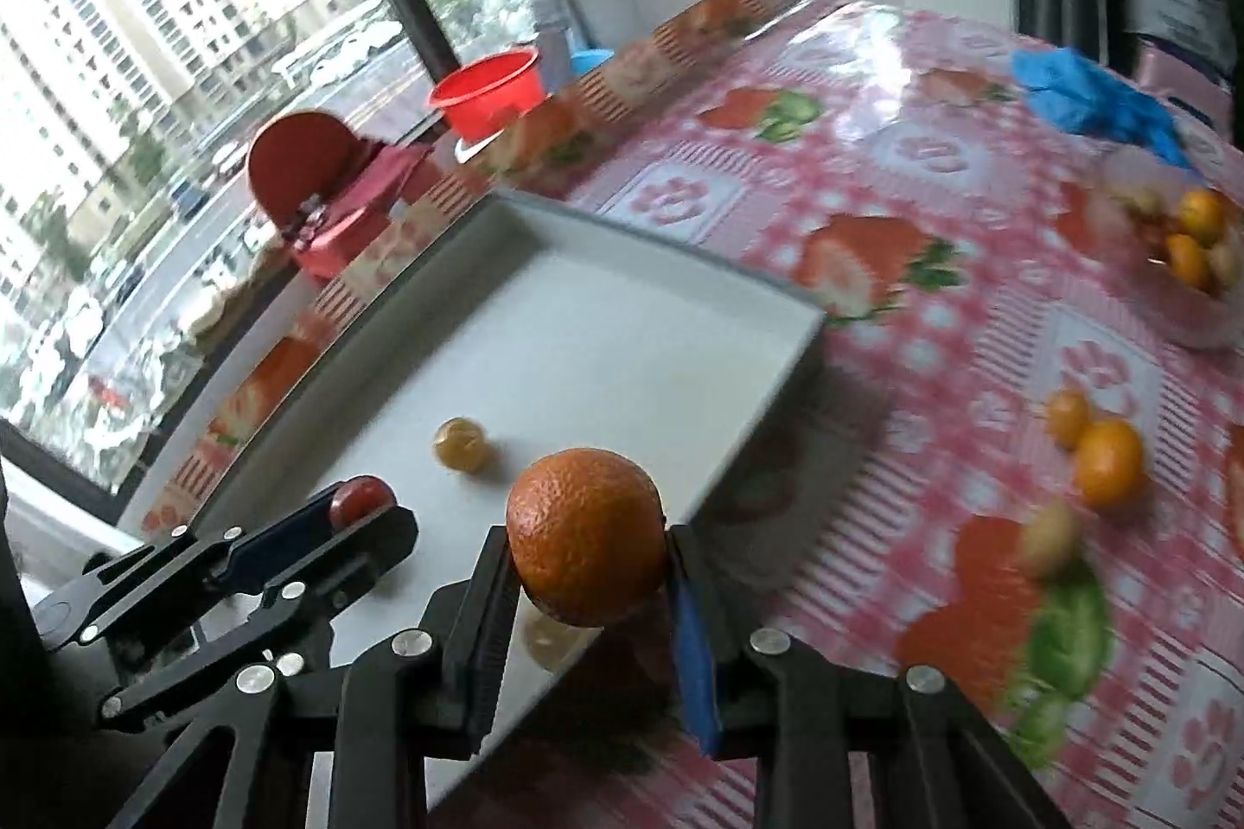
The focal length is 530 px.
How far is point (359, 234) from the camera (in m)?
0.993
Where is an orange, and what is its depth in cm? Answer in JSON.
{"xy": [583, 514], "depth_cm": 9.8}
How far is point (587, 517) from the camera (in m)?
0.098
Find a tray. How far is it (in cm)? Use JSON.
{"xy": [550, 323], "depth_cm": 26.2}
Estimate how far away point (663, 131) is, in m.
0.336
